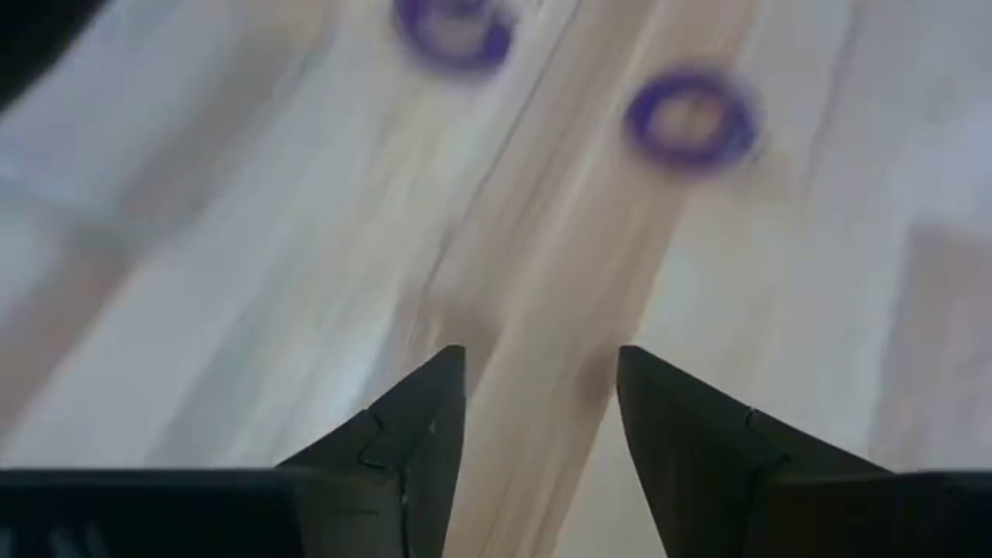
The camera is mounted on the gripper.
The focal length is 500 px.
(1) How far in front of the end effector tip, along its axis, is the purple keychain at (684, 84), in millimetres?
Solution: The approach-axis offset between the TCP and the purple keychain at (684, 84) is 153 millimetres.
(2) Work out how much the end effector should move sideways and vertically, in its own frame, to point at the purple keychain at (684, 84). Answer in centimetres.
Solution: To center the purple keychain at (684, 84) on the tool axis, the gripper moves 7.5 centimetres right and 6.3 centimetres up.
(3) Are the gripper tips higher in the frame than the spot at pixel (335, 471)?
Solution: Yes.
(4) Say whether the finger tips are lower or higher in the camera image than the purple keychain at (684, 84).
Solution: In the camera image, the finger tips appear lower than the purple keychain at (684, 84).
